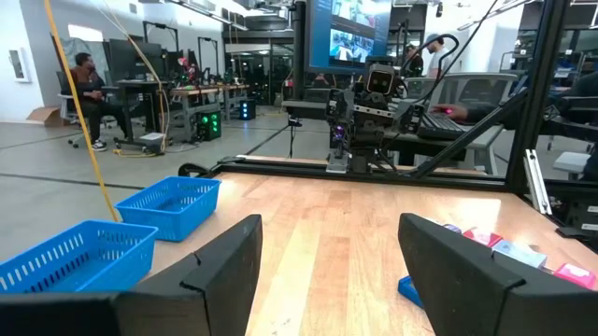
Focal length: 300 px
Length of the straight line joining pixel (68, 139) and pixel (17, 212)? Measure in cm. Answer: approximately 235.7 cm
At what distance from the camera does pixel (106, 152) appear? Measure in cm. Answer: approximately 364.2 cm
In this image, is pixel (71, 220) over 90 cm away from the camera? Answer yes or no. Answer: yes
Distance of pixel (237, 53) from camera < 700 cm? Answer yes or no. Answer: yes
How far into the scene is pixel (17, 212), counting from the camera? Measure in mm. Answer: approximately 2269 mm
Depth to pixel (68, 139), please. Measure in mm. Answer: approximately 4202 mm
